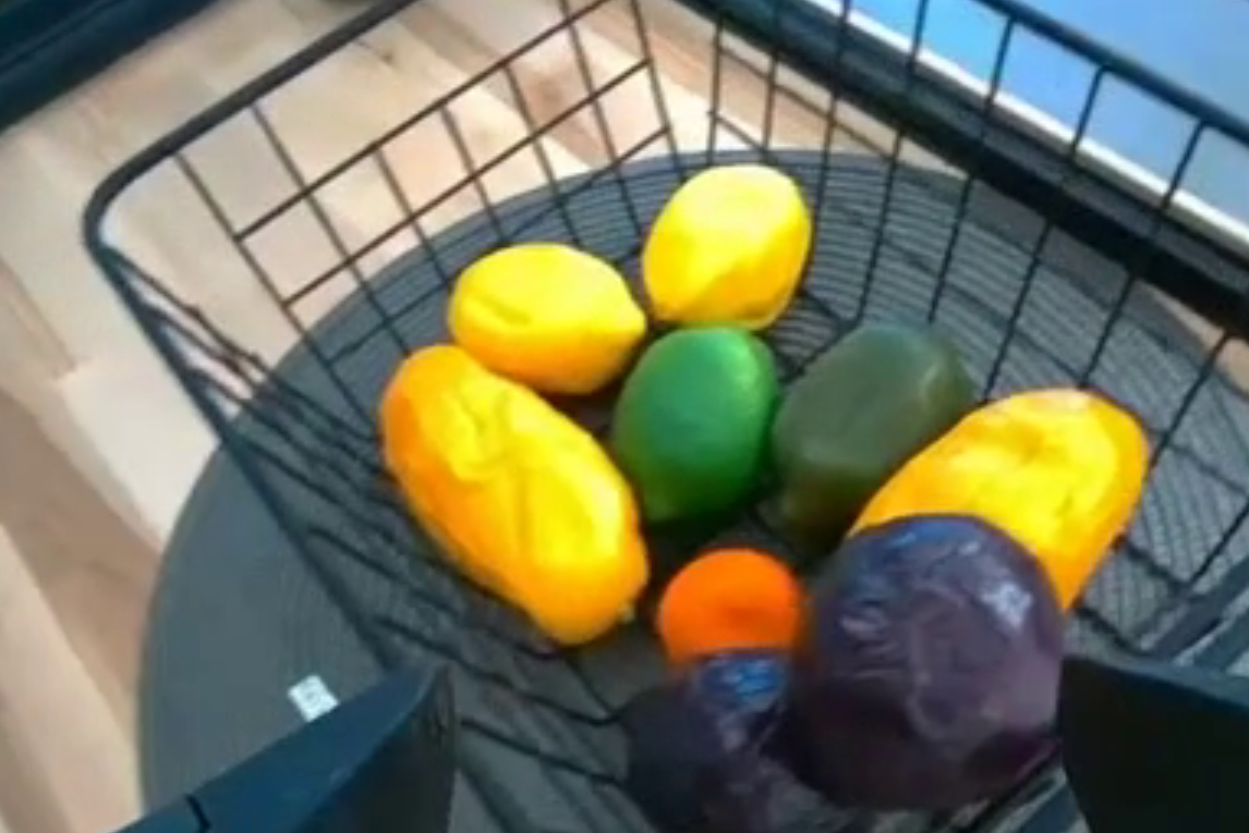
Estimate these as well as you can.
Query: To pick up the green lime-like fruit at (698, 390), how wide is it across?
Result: It measures about 0.047m.
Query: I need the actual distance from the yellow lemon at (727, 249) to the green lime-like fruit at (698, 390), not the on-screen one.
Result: approx 0.059m
